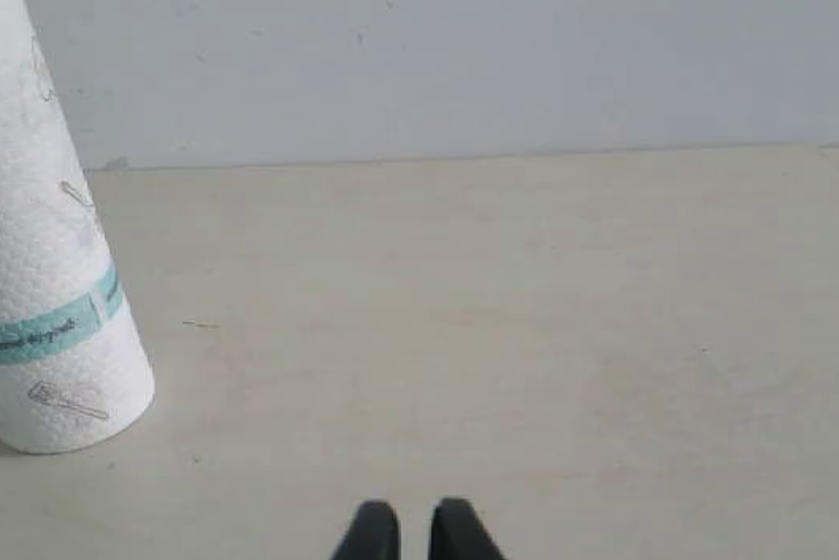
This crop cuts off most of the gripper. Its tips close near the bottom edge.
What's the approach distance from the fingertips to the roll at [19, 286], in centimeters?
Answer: 22.0 cm
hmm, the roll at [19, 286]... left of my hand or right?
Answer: Left
